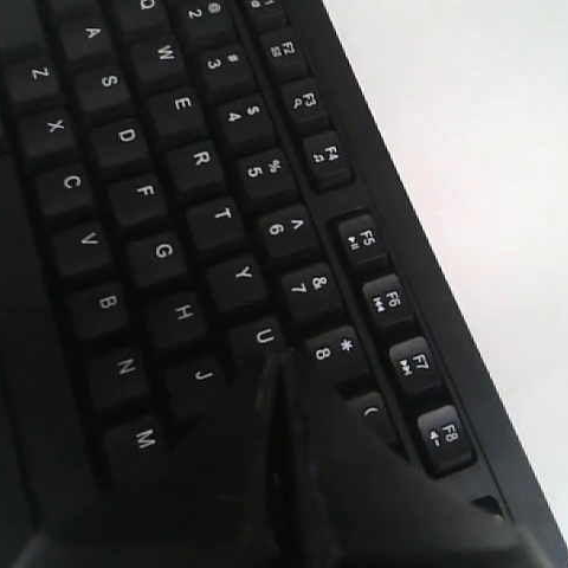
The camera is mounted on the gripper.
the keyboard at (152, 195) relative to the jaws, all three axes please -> left: 3.5 cm, then up: 3.2 cm, then forward: 6.3 cm
